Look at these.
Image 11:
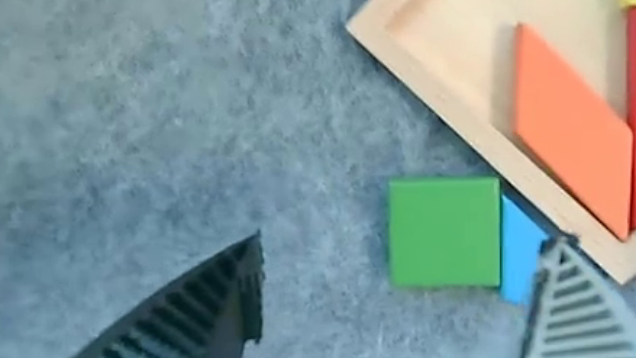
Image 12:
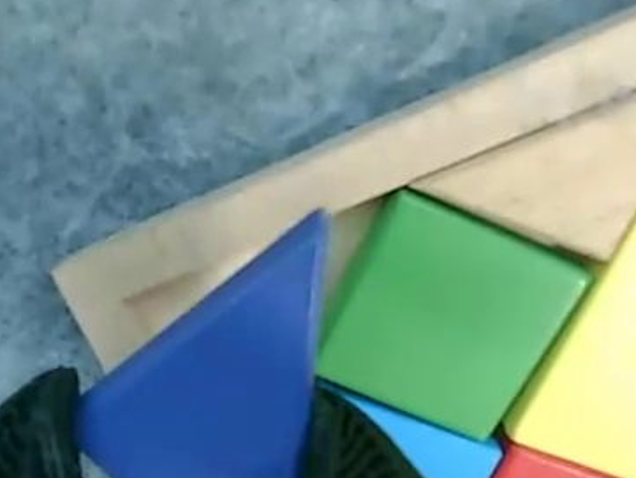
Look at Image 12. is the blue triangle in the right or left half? Left
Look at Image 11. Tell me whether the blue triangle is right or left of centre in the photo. Right
